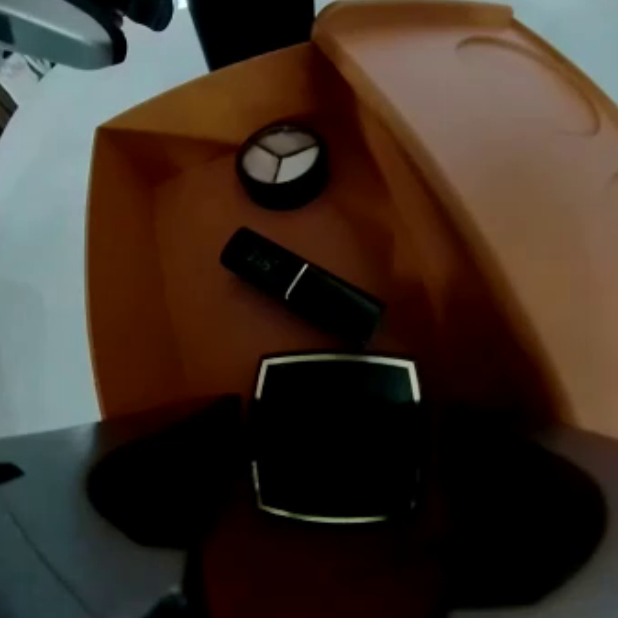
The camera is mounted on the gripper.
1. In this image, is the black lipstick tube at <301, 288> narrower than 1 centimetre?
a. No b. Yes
a.
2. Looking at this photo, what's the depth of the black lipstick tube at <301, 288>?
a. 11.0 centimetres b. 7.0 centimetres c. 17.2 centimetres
a.
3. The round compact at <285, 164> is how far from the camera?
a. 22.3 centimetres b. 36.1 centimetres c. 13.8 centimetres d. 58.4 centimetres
c.
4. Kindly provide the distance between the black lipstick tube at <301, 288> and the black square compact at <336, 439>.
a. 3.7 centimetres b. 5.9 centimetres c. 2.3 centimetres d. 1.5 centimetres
b.
